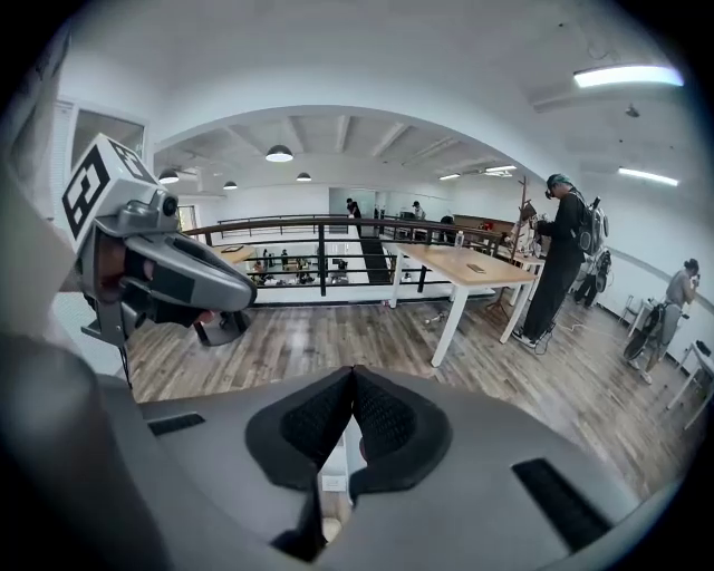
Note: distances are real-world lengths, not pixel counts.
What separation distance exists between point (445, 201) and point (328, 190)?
490.7cm

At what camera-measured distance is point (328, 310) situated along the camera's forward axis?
1.901 metres

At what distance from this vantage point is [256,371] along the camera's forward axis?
1079 mm

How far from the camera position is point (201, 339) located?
1.253 m

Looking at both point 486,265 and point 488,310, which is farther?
point 488,310

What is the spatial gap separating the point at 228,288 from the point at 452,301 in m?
2.520

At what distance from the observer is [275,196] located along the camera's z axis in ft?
18.396

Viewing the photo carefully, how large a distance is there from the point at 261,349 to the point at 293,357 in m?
0.311

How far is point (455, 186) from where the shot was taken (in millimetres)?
5825

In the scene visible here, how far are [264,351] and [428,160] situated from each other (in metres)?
7.152

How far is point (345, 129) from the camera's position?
12.154 ft

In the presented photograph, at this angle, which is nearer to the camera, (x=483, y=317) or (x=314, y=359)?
(x=314, y=359)

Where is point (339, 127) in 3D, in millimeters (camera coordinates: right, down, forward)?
(-386, -4255, 3680)

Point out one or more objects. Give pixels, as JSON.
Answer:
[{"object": "dustpan", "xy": [338, 463]}]

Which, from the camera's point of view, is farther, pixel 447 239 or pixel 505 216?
pixel 505 216

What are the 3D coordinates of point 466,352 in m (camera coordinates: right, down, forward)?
(1.023, 0.640, 1.300)

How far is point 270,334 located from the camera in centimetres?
147.7

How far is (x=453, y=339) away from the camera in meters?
1.473
